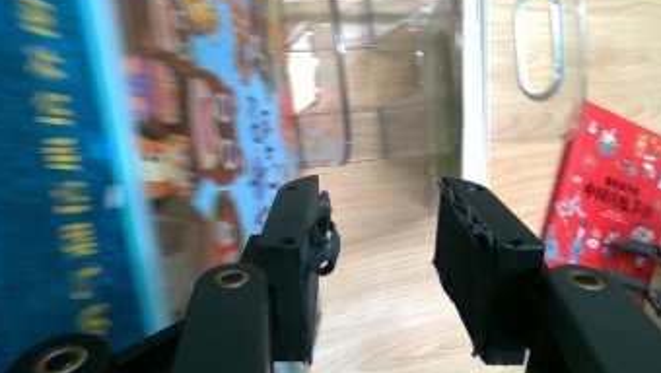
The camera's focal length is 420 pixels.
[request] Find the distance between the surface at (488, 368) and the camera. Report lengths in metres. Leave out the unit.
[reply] 0.442
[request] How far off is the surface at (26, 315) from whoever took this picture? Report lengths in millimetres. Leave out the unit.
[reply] 80
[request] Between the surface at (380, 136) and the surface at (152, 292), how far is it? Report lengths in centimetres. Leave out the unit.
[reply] 30.4
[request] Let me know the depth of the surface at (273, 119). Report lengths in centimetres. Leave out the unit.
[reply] 28.0
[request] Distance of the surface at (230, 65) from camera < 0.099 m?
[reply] No
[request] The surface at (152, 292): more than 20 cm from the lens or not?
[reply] No
